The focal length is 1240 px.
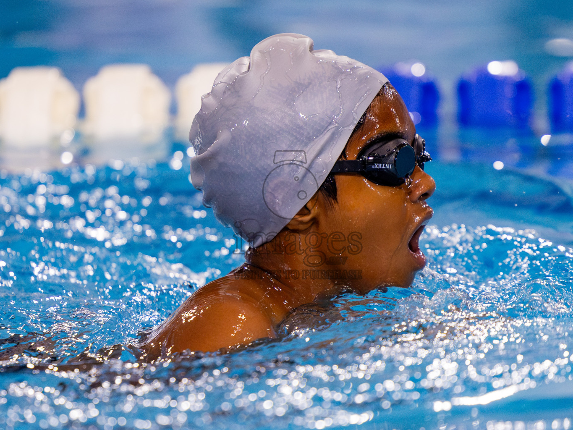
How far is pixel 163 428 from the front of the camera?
257 centimetres

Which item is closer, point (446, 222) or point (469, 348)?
point (469, 348)

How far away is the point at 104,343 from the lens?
3.84 m

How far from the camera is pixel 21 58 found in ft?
64.6

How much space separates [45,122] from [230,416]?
13.0 m

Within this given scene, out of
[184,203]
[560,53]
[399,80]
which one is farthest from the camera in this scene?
[560,53]

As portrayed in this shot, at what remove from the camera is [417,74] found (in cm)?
1527

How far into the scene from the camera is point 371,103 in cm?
352

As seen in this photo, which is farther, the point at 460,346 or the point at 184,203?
the point at 184,203

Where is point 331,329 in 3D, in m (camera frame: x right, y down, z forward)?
(0.13, 0.32, 3.43)

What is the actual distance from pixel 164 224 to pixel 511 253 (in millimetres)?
2731

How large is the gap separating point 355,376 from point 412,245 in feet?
3.50

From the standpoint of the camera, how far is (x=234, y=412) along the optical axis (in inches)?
105

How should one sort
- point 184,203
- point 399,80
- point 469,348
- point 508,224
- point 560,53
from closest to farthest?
point 469,348 < point 508,224 < point 184,203 < point 399,80 < point 560,53

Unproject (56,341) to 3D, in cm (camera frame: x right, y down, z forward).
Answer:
(-70, 38, 377)

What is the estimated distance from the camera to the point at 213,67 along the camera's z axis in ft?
53.1

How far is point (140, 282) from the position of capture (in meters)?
5.56

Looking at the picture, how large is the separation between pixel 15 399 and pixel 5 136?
12.2 metres

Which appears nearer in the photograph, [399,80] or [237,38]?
[399,80]

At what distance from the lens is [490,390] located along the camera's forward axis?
2.78 metres

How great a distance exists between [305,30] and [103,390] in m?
18.4

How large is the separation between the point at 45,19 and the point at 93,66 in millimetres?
1218

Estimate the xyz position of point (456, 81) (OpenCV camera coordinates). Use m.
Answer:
(2.71, -2.13, 19.68)
